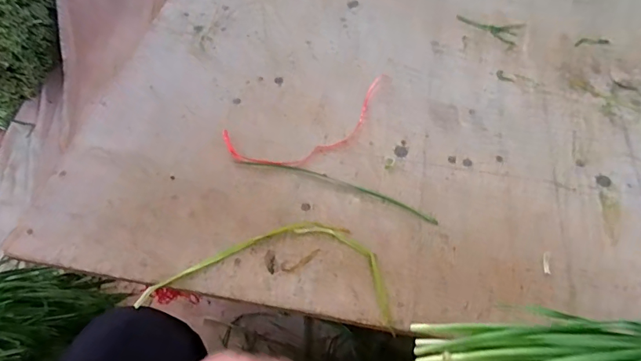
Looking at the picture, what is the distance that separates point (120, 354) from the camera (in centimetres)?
40.2

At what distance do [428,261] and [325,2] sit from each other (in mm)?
481

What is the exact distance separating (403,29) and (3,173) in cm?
93.4

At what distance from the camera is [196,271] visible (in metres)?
0.457

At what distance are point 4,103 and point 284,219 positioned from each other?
0.967 meters

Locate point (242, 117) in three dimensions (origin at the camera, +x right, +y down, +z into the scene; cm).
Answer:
(-10.4, -8.4, 57.6)

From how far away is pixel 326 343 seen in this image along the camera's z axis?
77.4cm

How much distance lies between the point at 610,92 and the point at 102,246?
67.8 centimetres

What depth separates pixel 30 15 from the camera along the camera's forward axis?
1.046 meters

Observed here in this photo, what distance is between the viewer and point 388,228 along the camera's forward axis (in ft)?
1.580

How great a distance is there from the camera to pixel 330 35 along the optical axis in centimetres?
67.9

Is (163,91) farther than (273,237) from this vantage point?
Yes

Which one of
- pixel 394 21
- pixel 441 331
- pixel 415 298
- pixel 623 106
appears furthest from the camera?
pixel 394 21

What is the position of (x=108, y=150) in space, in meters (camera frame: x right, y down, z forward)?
(-0.267, -0.038, 0.544)

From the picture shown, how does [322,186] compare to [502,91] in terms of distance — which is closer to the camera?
[322,186]

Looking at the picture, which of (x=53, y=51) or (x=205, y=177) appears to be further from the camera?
(x=53, y=51)

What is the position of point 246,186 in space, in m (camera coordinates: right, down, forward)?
(-0.088, 0.007, 0.516)

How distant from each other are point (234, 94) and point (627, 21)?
617mm

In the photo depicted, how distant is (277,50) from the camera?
65.2cm

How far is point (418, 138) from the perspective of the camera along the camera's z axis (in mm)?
557

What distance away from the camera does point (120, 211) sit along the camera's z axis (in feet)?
1.640

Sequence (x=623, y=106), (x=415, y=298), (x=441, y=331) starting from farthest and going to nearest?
(x=623, y=106) > (x=415, y=298) > (x=441, y=331)

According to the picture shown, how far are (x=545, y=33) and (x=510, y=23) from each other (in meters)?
0.054
